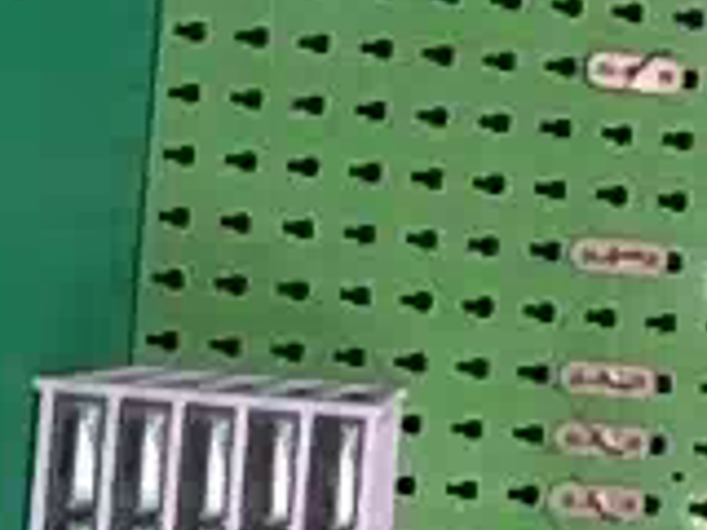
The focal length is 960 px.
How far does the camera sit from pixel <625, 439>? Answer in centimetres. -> About 74.2cm from the camera.
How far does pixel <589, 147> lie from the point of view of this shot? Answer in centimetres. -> It's 75.7cm away.
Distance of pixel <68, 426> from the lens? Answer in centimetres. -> The depth is 66.4cm.
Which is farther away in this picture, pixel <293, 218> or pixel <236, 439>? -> I think pixel <293, 218>.
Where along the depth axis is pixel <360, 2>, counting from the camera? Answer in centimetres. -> I'd say 79.0cm.
